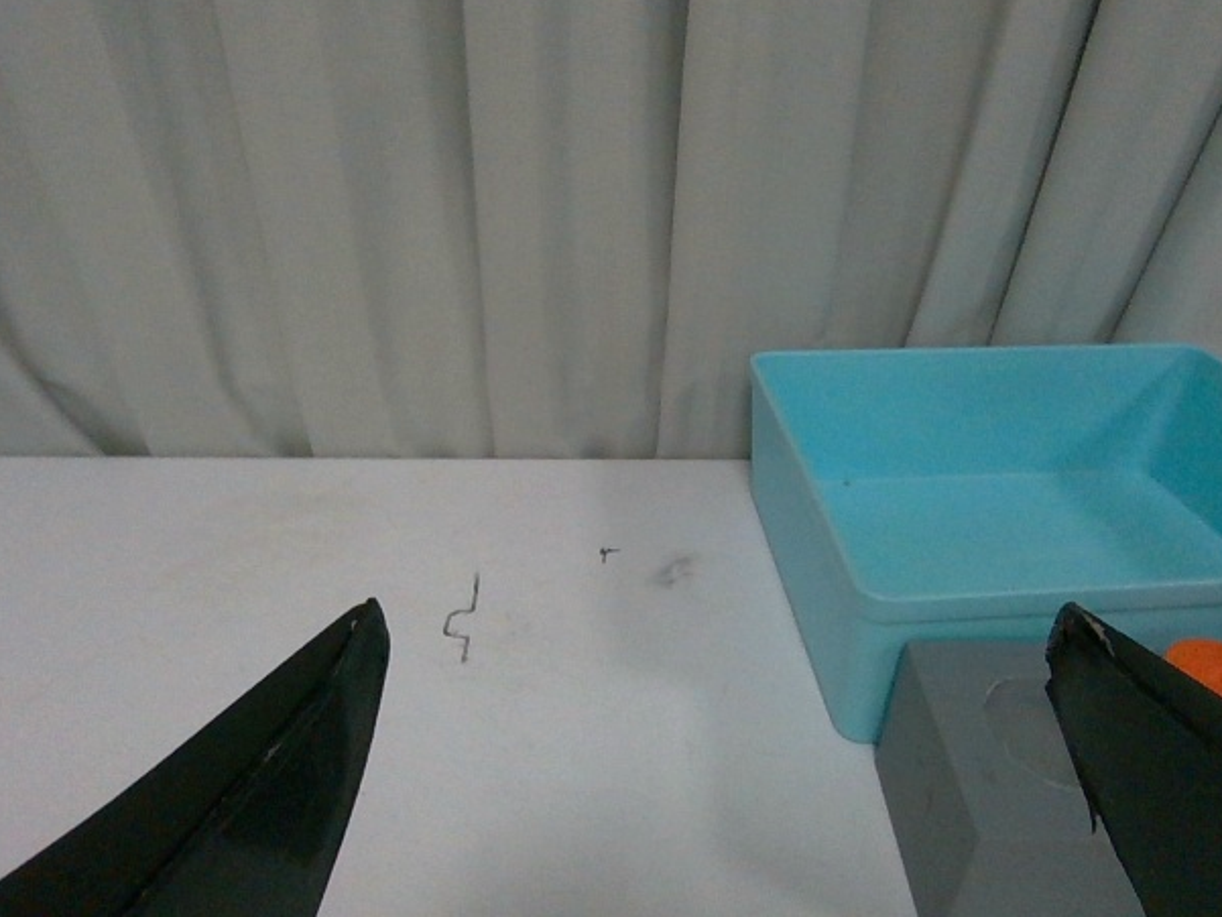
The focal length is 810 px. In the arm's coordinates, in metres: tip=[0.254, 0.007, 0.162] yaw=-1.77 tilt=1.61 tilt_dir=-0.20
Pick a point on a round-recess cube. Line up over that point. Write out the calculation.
Round-recess cube: at (983, 796)
Spot straight below the gripper: below the image
Offset right in the image ≈ 0.120 m
Offset up in the image ≈ 0.109 m
Image right, in the arm's axes = (cos(yaw), sin(yaw)) = (cos(-1.77), sin(-1.77)) = (-0.198, -0.980)
Image up, in the arm's axes = (-sin(yaw), cos(yaw)) = (0.980, -0.198)
Move = offset right * image right + offset up * image up = 0.120 * (-0.198, -0.980) + 0.109 * (0.980, -0.198) = (0.083, -0.139) m
Target = tip + move = (0.254, 0.007) + (0.083, -0.139) = (0.337, -0.132) m
Distance to move = sqrt(0.083^2 + (-0.139)^2) = 0.162 m
Lined up already (within 0.02 m)? 0.162 >= 0.02, so no
